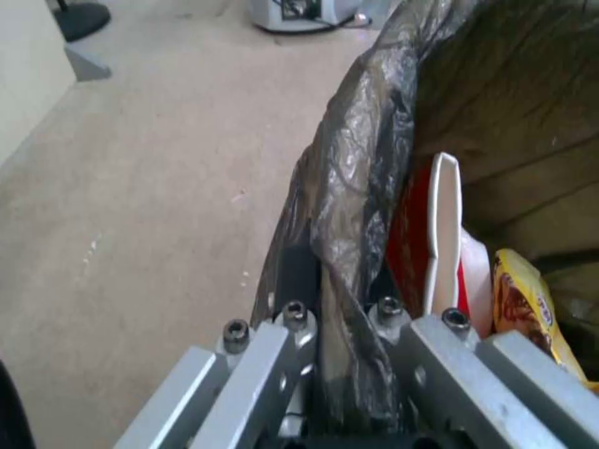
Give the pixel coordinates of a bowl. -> I don't see a bowl.
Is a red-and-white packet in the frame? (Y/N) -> Y
